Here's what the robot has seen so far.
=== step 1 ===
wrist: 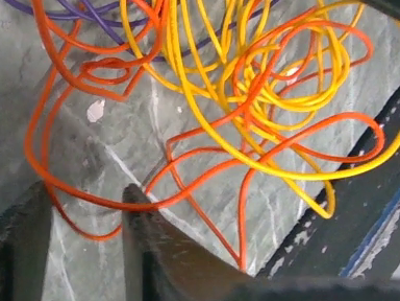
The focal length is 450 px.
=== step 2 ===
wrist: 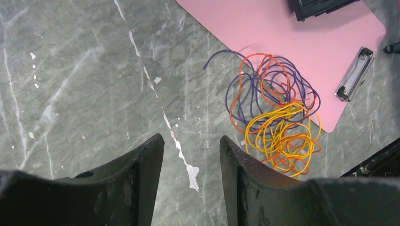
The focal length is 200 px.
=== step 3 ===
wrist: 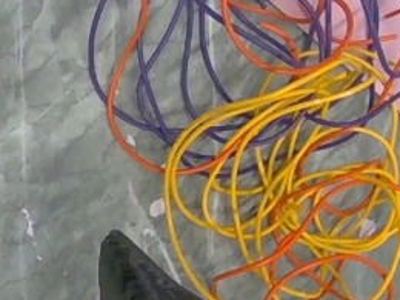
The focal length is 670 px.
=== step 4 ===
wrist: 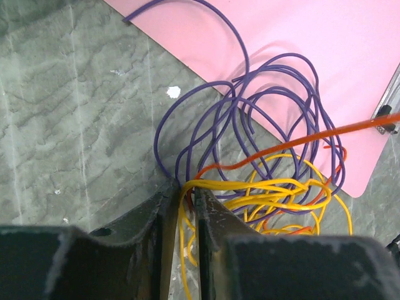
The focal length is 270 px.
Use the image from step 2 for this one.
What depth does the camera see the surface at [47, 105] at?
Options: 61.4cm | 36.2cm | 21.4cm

21.4cm

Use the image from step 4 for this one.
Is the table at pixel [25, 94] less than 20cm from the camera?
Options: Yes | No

Yes

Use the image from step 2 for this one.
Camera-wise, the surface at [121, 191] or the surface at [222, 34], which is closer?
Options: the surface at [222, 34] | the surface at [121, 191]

the surface at [121, 191]

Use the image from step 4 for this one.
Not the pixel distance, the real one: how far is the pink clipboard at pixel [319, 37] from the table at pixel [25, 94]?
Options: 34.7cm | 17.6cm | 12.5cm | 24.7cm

17.6cm

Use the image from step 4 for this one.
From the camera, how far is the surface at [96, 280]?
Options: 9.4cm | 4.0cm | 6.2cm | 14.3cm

4.0cm

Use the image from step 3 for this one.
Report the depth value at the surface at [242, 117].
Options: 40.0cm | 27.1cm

27.1cm

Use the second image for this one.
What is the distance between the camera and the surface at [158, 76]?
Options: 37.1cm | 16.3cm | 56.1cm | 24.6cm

24.6cm

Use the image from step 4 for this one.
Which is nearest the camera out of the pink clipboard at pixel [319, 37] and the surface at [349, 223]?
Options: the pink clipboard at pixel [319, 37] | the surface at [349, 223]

the pink clipboard at pixel [319, 37]

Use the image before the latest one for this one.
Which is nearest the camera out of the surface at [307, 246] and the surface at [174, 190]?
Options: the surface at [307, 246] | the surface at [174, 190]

the surface at [174, 190]

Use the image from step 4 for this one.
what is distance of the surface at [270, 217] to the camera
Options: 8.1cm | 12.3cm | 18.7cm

18.7cm

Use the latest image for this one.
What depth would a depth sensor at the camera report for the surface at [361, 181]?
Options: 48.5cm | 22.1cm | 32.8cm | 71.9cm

22.1cm

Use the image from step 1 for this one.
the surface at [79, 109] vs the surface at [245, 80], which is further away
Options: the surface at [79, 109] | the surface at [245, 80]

the surface at [245, 80]

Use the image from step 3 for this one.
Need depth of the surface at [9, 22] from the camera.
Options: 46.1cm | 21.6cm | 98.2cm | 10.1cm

21.6cm

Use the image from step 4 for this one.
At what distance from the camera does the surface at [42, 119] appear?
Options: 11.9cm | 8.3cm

11.9cm

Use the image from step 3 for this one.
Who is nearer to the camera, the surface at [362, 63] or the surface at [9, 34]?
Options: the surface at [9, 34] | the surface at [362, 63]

the surface at [9, 34]

